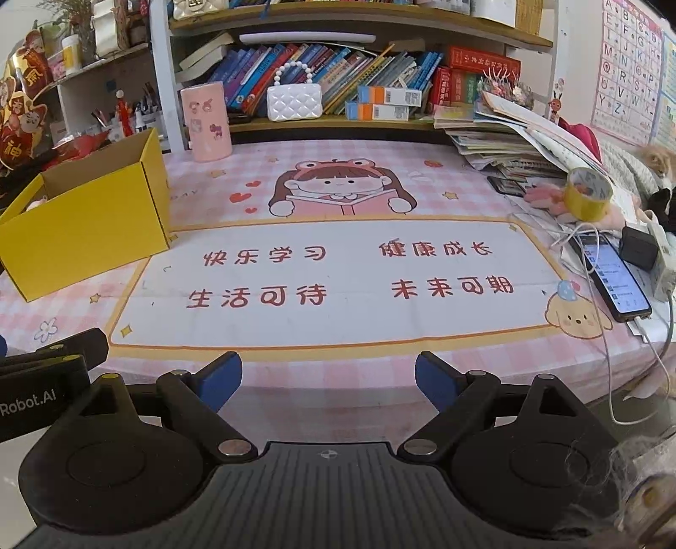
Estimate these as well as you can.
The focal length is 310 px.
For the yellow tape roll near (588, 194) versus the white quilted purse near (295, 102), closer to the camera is the yellow tape roll.
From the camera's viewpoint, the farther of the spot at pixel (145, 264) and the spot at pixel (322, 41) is the spot at pixel (322, 41).
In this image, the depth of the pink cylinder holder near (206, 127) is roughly 53.0 cm.
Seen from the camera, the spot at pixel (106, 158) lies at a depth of 39.9 cm.
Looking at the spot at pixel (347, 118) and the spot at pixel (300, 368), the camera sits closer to the spot at pixel (300, 368).
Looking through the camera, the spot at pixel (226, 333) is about 25.8 cm away.
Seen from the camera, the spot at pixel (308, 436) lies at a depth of 22.1 cm.
